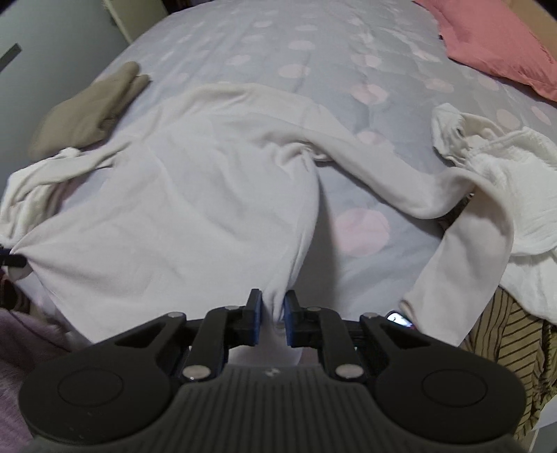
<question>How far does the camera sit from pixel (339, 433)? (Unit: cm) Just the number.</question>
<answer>3.7</answer>
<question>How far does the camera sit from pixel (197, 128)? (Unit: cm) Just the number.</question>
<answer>44.0</answer>
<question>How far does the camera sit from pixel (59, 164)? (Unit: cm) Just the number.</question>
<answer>46.0</answer>
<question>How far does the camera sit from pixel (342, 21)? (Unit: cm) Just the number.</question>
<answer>59.8</answer>
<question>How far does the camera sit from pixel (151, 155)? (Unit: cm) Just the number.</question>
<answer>43.7</answer>
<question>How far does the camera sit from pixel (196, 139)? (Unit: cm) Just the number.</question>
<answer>42.7</answer>
